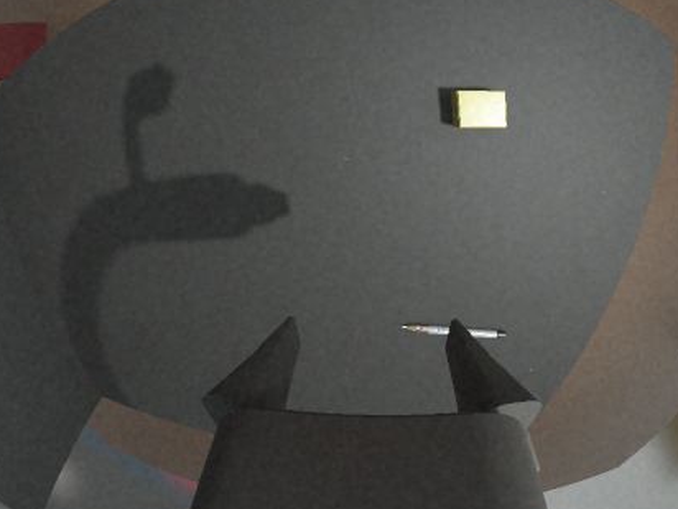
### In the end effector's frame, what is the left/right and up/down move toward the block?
right: 7.8 cm, up: 8.7 cm

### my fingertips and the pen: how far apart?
around 22.6 cm

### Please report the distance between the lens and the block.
around 19.6 cm

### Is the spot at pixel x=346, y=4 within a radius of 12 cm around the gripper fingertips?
no

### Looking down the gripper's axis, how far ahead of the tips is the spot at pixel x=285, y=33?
around 16.5 cm

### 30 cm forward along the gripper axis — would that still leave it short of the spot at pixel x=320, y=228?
no

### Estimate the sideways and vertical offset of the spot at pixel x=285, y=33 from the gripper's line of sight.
left: 7.2 cm, up: 15.2 cm

